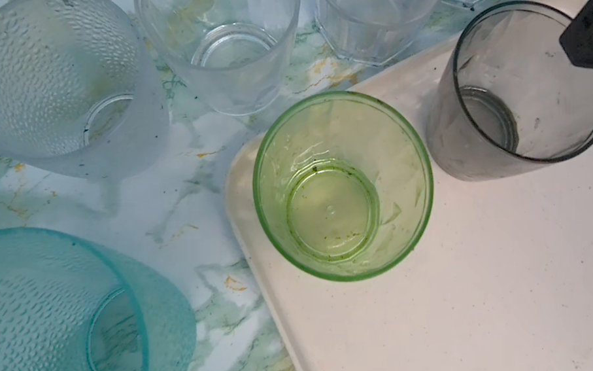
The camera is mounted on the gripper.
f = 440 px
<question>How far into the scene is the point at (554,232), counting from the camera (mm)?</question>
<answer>250</answer>
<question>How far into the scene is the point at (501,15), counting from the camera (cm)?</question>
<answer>19.5</answer>
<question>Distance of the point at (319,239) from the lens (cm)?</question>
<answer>24.8</answer>
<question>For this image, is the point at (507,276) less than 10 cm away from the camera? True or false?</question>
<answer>False</answer>
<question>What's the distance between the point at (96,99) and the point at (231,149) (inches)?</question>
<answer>3.2</answer>
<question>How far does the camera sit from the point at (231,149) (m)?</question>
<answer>0.265</answer>
